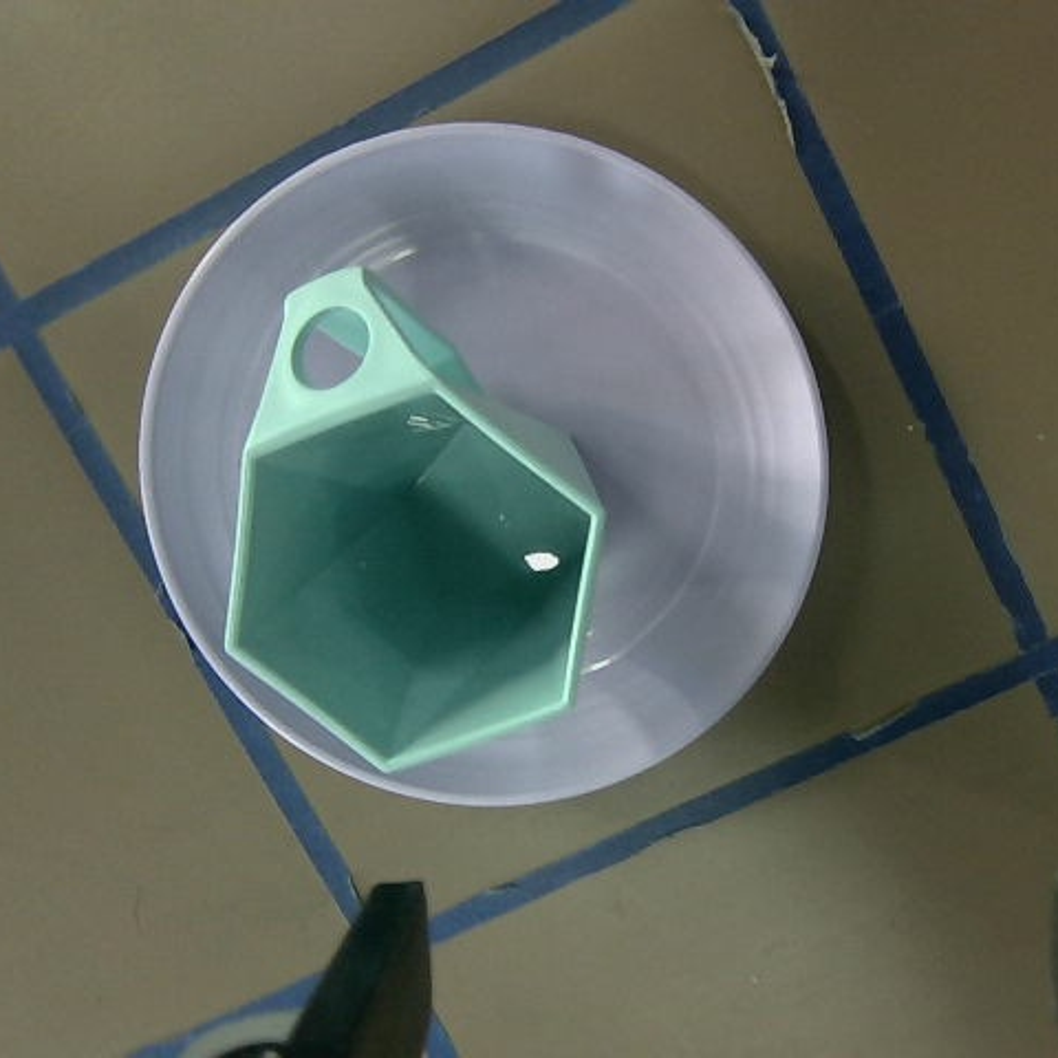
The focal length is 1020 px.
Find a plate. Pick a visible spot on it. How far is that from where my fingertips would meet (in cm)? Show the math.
Where the fingertips would meet: at (733, 899), depth ~ 16.0 cm
Plate: at (600, 303), depth ~ 30.7 cm
Forward = object depth - fingertip depth = 30.7 - 16.0 = 14.7 cm
Right of the fingertips ~ -2.8 cm
Down from the fingertips ~ -12.7 cm
Straight-line distance = sqrt(forward**2 + right**2 + down**2) = sqrt(14.7**2 + (-2.8)**2 + (-12.7)**2) = 19.6 cm
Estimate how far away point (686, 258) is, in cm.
29.4
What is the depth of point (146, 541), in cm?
32.9
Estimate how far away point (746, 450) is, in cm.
30.7
